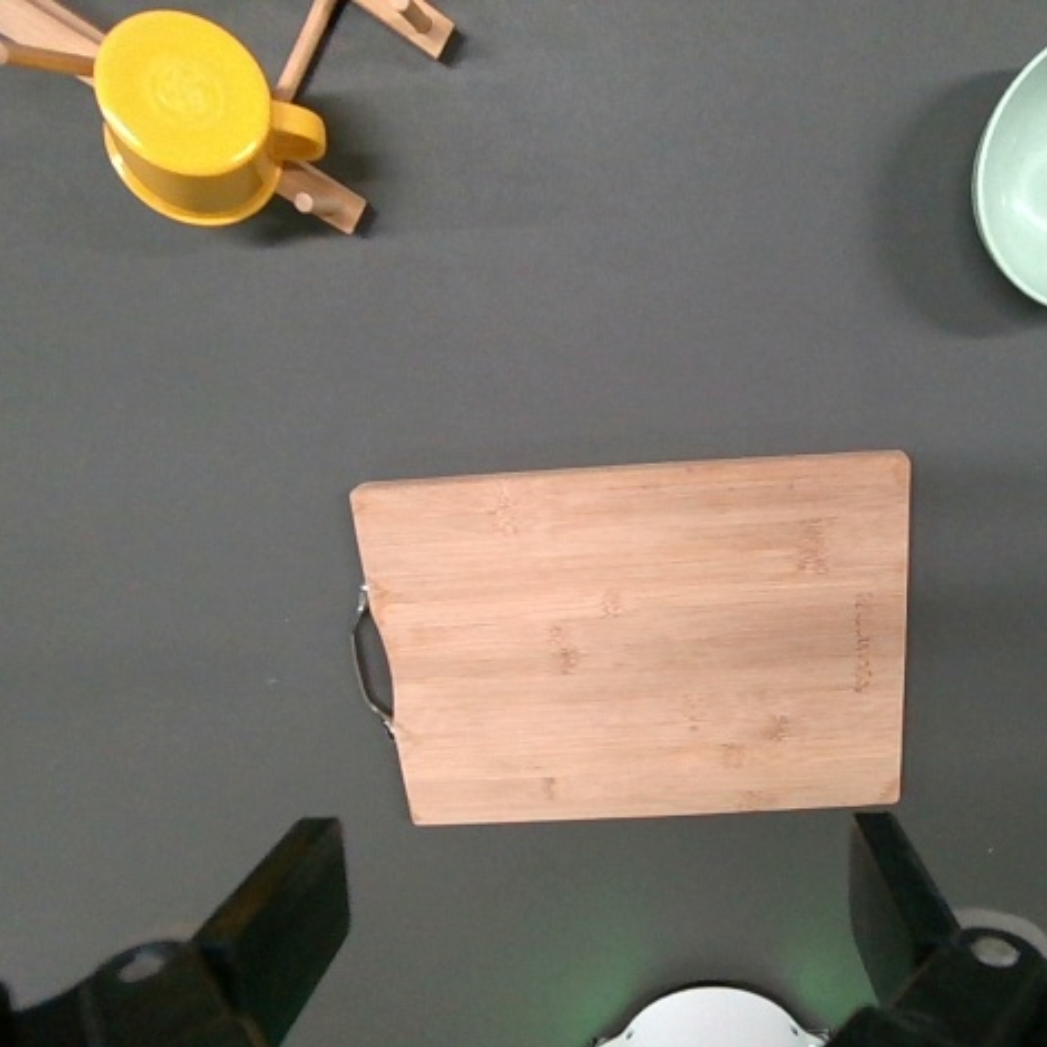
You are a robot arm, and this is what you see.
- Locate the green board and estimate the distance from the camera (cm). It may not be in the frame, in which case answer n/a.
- n/a
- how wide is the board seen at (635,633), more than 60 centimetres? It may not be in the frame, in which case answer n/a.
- no
